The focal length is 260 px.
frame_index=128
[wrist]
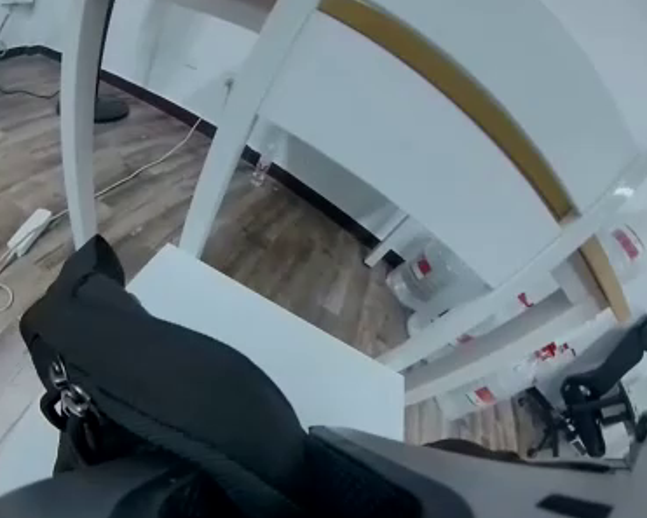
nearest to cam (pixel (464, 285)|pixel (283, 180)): pixel (464, 285)
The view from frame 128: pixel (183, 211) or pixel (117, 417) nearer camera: pixel (117, 417)
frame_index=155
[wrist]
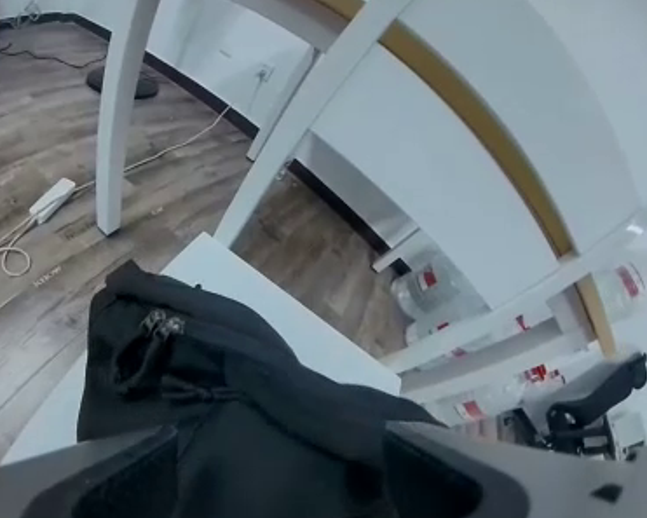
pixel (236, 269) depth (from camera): 13.3 inches
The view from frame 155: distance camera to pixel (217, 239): 13.4 inches
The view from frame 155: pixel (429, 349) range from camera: 15.0 inches
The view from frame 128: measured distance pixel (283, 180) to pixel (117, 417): 61.9 inches
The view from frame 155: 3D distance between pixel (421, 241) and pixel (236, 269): 51.9 inches
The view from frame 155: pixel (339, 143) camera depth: 10.0 inches
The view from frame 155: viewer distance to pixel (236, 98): 57.3 inches
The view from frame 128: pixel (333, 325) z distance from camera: 40.4 inches
